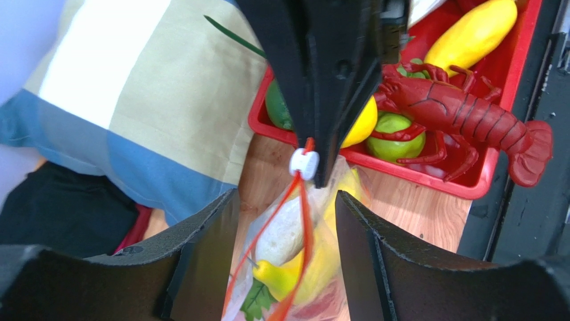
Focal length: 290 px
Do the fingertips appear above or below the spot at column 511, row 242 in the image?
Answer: above
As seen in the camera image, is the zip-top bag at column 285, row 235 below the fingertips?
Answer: yes
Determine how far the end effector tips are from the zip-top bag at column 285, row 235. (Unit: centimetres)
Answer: 2.6cm
